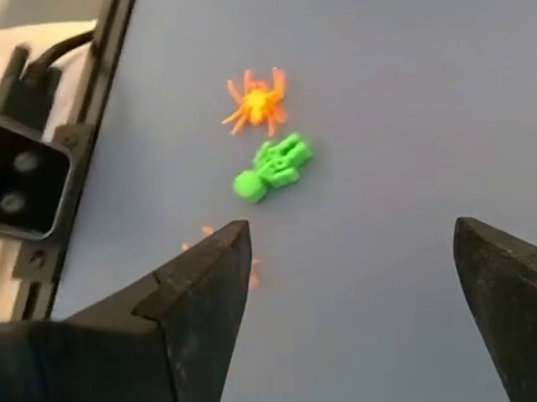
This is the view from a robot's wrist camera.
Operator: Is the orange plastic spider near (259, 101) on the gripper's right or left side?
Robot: Left.
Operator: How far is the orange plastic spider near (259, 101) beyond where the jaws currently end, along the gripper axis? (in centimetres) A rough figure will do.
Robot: 9 cm.
